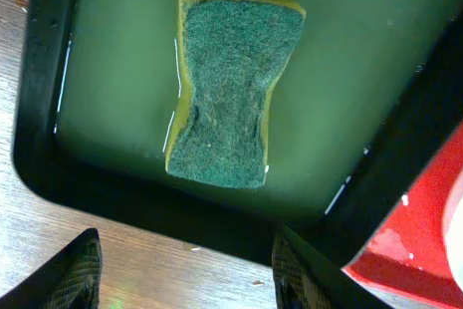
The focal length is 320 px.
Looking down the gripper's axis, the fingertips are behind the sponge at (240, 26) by 7 cm.
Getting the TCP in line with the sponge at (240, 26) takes 2 cm to the right and 5 cm up.
